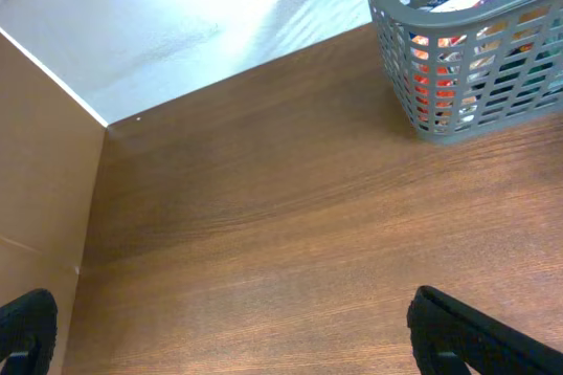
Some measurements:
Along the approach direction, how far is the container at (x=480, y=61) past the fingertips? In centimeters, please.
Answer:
Roughly 34.9 cm.
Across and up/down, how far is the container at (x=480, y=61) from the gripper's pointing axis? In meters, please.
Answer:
0.278 m to the right, 0.031 m up.
